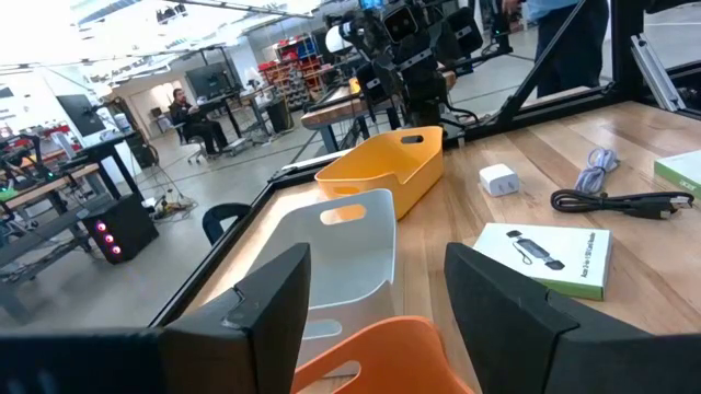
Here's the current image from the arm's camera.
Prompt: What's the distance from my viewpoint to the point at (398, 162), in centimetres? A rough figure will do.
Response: Approximately 69 cm.

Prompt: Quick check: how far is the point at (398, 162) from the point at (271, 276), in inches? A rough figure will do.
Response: Approximately 24 in.

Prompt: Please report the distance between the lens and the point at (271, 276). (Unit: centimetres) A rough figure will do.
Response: Approximately 8 cm.

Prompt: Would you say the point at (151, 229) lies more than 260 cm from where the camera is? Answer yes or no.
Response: Yes.

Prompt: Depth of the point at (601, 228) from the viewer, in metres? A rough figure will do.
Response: Approximately 0.36 m.

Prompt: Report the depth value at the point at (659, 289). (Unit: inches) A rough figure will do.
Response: Approximately 11 in.

